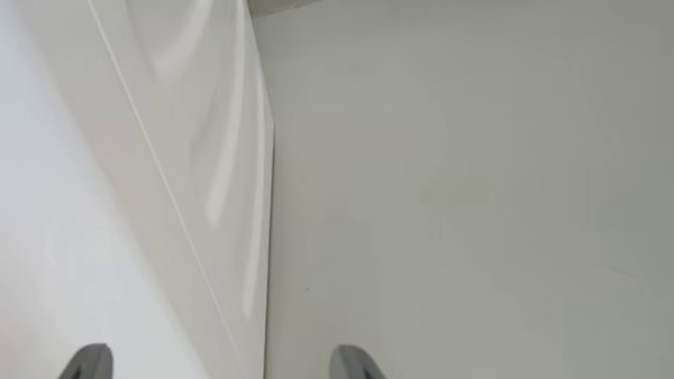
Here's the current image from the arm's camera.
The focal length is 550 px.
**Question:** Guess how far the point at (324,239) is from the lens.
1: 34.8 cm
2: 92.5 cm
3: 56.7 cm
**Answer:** 3: 56.7 cm

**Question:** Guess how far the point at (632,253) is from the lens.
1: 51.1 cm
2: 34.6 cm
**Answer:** 1: 51.1 cm

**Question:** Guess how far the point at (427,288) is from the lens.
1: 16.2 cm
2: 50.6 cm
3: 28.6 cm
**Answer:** 2: 50.6 cm

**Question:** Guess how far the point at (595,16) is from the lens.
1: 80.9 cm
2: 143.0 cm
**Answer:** 1: 80.9 cm

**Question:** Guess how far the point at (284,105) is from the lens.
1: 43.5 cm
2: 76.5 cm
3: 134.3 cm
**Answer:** 2: 76.5 cm

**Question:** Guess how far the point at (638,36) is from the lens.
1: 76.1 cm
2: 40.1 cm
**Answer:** 1: 76.1 cm

